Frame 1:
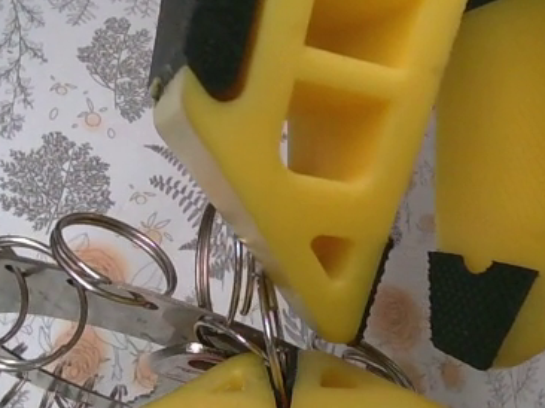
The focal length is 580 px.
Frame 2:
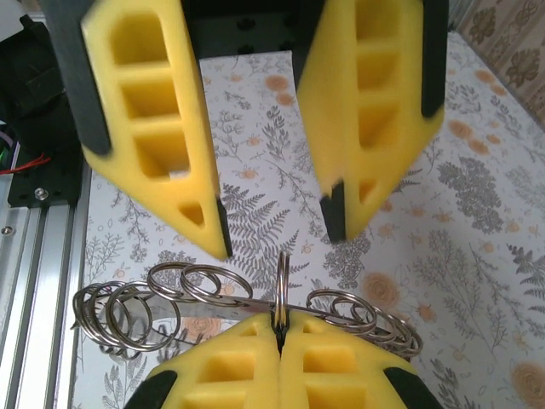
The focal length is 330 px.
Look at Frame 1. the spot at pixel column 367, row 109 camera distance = 6.3 centimetres
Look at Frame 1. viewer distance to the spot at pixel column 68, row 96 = 34.8 centimetres
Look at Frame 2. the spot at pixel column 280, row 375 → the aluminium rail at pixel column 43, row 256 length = 37.7 centimetres
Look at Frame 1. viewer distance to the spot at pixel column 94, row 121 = 35.0 centimetres
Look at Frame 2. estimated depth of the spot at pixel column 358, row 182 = 8.0 centimetres
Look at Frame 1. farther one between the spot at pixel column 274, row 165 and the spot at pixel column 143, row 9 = the spot at pixel column 143, row 9
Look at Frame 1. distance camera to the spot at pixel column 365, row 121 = 6.4 centimetres
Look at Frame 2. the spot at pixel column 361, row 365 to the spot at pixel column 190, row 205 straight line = 5.0 centimetres
